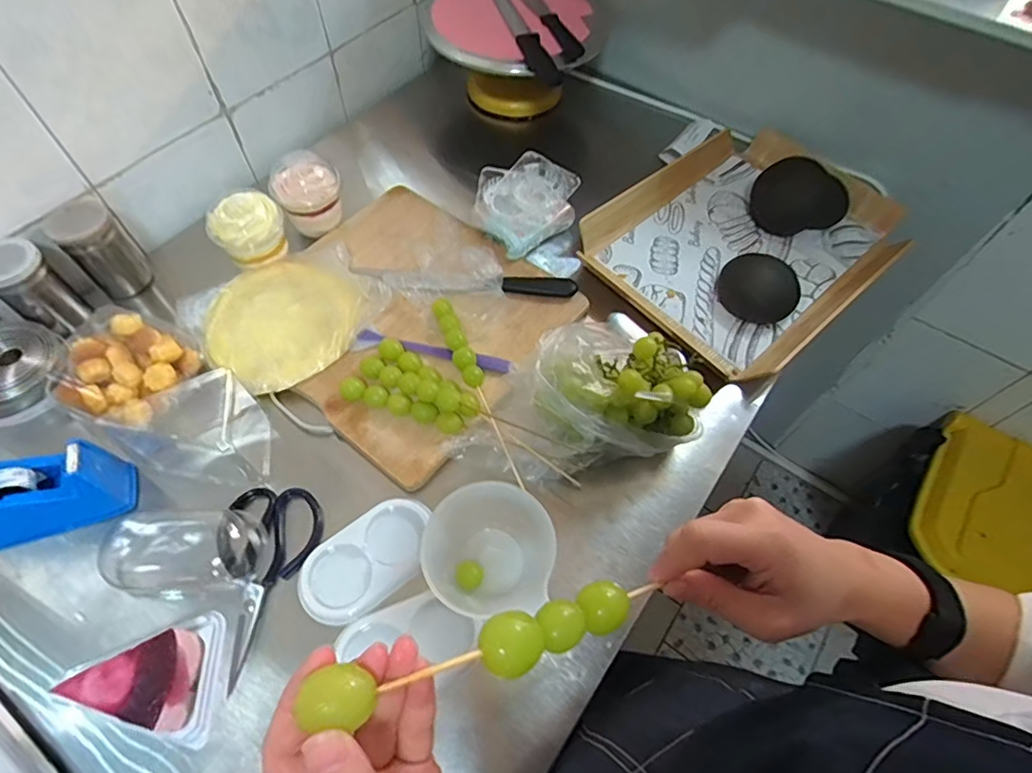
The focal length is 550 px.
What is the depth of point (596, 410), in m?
0.53
